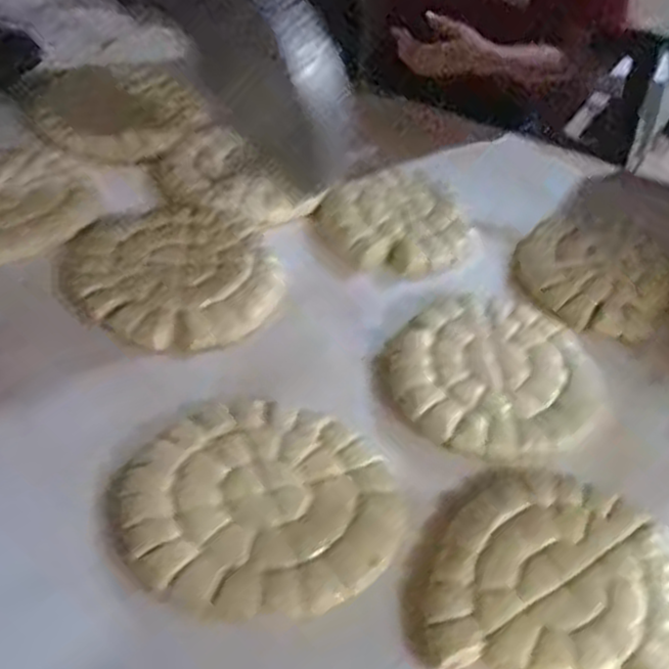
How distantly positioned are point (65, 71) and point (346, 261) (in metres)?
0.559

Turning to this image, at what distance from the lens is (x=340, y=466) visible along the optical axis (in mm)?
851

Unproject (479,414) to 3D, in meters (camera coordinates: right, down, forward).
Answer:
(0.162, 0.089, 0.898)

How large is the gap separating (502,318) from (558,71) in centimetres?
61.8

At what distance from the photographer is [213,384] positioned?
3.096 ft

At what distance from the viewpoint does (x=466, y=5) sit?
1302mm

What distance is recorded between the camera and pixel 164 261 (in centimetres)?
108.1

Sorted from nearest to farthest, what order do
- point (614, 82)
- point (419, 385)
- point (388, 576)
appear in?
point (388, 576)
point (419, 385)
point (614, 82)

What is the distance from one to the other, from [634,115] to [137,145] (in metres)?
1.400

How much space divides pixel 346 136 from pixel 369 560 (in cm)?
70.5

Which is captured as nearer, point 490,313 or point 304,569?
point 304,569

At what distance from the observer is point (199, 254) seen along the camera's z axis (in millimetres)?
1094

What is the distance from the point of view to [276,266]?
1.083 m

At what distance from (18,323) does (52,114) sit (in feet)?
1.416

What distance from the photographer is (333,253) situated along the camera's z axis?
1103mm

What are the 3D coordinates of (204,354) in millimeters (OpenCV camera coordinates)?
(-148, 23, 988)

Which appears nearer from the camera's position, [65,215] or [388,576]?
[388,576]

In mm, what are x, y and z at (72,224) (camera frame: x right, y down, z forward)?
(-334, -143, 1128)

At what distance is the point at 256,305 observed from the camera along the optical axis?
103.9 cm

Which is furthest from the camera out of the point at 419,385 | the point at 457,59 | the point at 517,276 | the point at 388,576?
the point at 457,59

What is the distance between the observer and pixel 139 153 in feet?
4.183

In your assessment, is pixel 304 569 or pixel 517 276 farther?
pixel 517 276

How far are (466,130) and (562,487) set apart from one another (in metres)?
0.856
